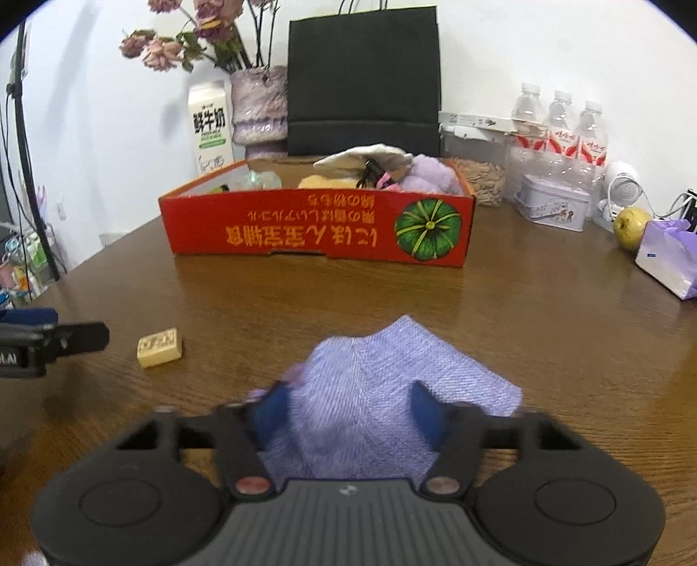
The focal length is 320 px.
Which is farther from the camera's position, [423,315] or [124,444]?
[423,315]

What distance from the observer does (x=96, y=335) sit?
151mm

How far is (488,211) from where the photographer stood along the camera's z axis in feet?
1.44

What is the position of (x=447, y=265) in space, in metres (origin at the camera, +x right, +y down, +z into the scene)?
(0.090, -0.045, 0.288)

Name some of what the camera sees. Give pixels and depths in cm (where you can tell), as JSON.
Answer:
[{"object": "red cardboard box", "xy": [318, 234], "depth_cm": 29.2}, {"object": "block", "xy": [158, 346], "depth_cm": 19.0}, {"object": "wooden table", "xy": [544, 330], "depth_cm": 21.2}, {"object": "tin", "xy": [553, 205], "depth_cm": 38.5}, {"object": "purple cloth", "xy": [383, 375], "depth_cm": 15.2}, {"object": "purple bag", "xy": [671, 256]}]

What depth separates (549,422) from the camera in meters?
0.08

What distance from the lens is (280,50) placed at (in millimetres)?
479

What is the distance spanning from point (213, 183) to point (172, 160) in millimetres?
488

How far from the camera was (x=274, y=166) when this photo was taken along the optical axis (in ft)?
1.55

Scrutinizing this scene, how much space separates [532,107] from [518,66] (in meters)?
0.09

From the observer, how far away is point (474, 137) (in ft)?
1.30

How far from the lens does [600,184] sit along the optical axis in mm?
404

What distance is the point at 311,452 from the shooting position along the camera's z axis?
0.12 meters

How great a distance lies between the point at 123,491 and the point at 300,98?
0.56m

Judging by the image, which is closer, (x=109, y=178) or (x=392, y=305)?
(x=392, y=305)

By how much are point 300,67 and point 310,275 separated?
0.39 metres

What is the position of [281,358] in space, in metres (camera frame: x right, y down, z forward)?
(-0.042, 0.028, 0.198)

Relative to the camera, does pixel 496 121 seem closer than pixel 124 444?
No
